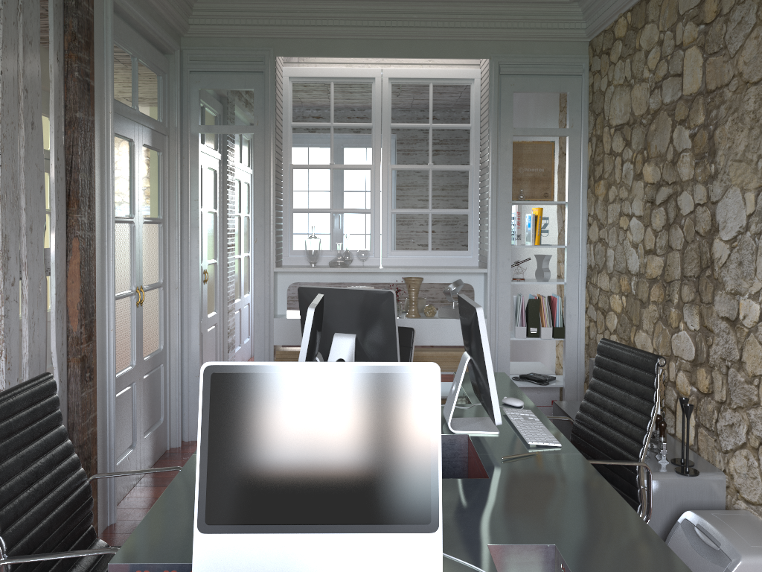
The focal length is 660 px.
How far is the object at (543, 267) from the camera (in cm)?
473.0
